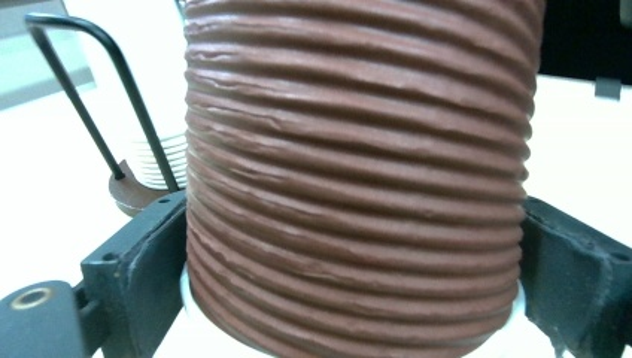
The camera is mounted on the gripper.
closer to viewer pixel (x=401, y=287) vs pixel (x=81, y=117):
Pixel (x=401, y=287).
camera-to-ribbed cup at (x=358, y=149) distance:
49 mm.
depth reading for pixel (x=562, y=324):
67 mm.
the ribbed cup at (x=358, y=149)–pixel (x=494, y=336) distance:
45 mm.
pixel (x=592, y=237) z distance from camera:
67 mm.
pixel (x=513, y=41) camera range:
53 mm.
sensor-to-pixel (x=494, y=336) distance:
61 mm.
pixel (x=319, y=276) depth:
51 mm.
